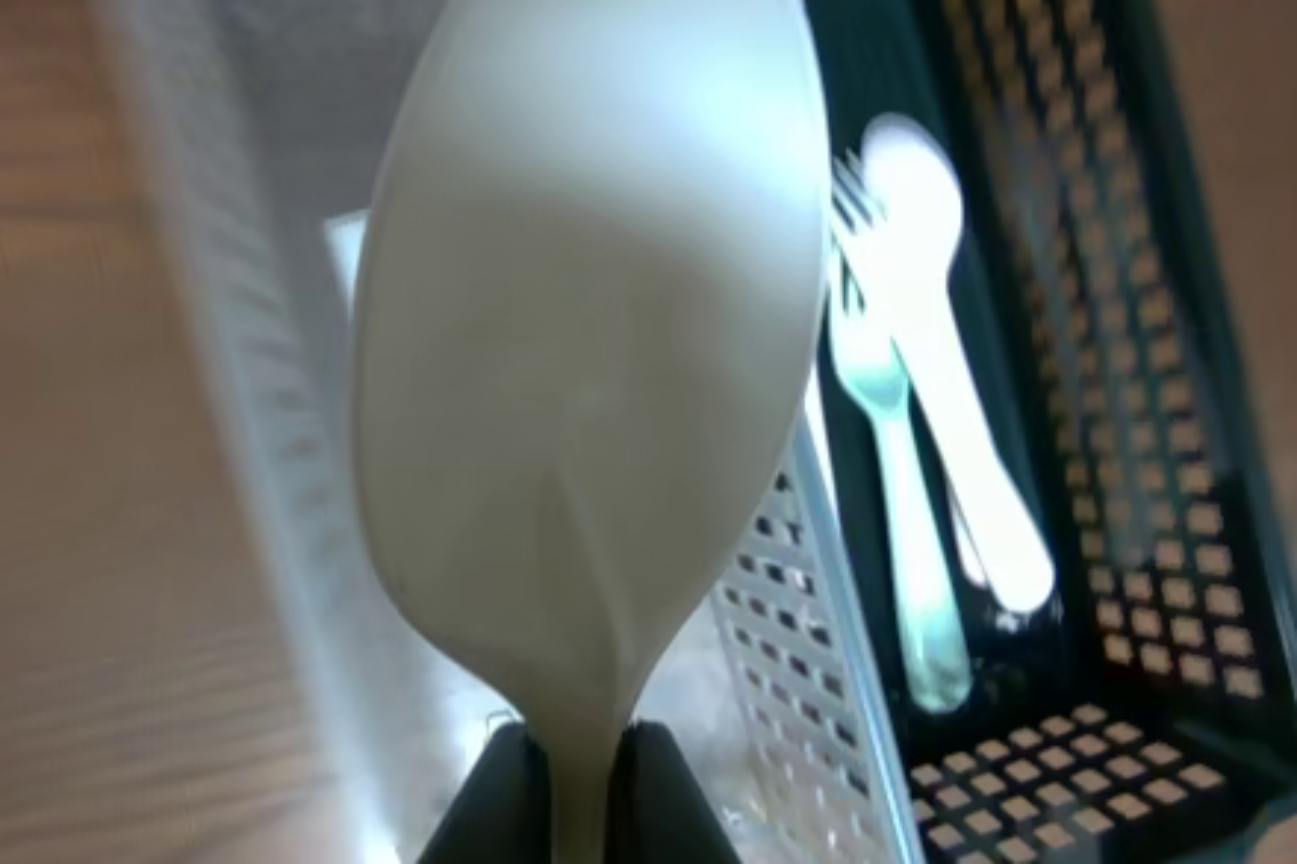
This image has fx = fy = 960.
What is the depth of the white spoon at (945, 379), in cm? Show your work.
Actual span ≈ 16.5 cm
Edge pixels: (881, 120), (1001, 604)
Span in pixels = √((1001 − 881)² + (604 − 120)²) = 499 px
Distance from the camera = focal length × actual span ÷ span in pixels = 960 × 16.5 ÷ 499 = 31.7 cm
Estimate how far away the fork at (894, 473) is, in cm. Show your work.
Actual span ≈ 15.3 cm
Edge pixels: (845, 261), (949, 709)
Span in pixels = √((949 − 845)² + (709 − 261)²) = 460 px
Distance from the camera = focal length × actual span ÷ span in pixels = 960 × 15.3 ÷ 460 = 31.9 cm
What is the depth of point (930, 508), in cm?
31.9
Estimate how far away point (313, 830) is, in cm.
29.9
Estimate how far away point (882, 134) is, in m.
0.316
